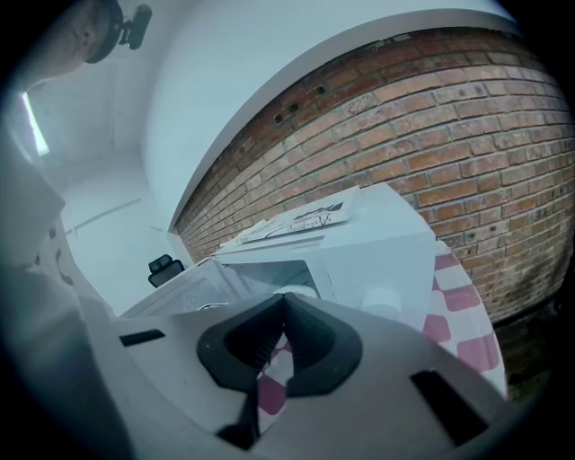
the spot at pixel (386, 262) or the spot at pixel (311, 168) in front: The spot at pixel (386, 262).
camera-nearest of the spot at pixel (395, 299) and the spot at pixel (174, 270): The spot at pixel (395, 299).
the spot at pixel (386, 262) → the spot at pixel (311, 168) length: 45.6 cm.
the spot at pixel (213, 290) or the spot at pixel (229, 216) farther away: The spot at pixel (229, 216).
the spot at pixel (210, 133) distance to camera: 48.5 cm.
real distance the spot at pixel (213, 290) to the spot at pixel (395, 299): 39.8 cm.
